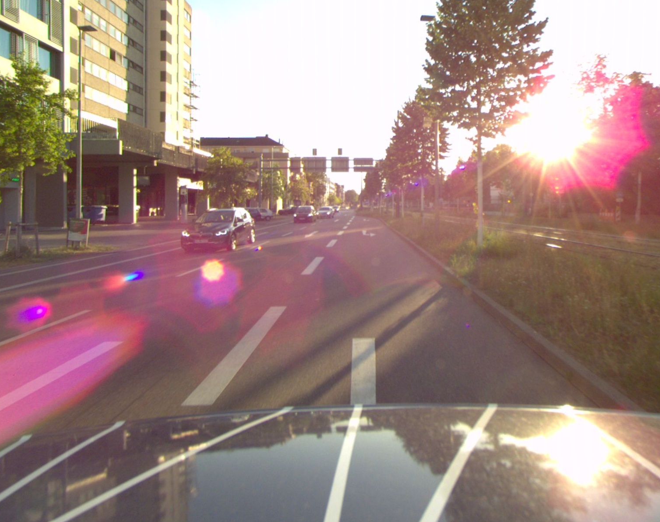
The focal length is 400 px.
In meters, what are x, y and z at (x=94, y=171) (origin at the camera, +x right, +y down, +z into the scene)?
(-20.14, -7.88, 35.18)

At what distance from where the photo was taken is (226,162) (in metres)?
33.3

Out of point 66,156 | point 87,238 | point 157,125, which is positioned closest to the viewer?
point 66,156

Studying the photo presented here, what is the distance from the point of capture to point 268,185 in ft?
162

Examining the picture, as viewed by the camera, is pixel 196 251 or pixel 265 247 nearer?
pixel 196 251

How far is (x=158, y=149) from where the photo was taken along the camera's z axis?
28068mm

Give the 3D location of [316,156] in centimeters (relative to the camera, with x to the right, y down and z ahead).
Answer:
(-148, -1245, 4624)

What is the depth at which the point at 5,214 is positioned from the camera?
24451 millimetres

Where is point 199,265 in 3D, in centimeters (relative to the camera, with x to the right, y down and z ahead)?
(-385, 4, 1234)

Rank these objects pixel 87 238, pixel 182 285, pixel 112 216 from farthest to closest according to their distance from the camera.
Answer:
1. pixel 112 216
2. pixel 87 238
3. pixel 182 285

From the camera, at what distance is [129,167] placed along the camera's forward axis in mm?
31972

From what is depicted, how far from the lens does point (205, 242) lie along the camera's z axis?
14.3 metres

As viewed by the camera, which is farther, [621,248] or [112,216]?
[112,216]

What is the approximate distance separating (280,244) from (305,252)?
3457mm

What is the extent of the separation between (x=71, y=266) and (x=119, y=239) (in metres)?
8.00

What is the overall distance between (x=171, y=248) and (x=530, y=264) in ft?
47.7

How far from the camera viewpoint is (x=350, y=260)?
1198 cm

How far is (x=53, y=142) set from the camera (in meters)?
13.3

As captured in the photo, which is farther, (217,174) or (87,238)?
(217,174)

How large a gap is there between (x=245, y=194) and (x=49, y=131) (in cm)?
2052

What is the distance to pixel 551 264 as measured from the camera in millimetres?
8338

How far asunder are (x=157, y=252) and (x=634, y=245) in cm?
1764

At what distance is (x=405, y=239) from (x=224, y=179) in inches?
782
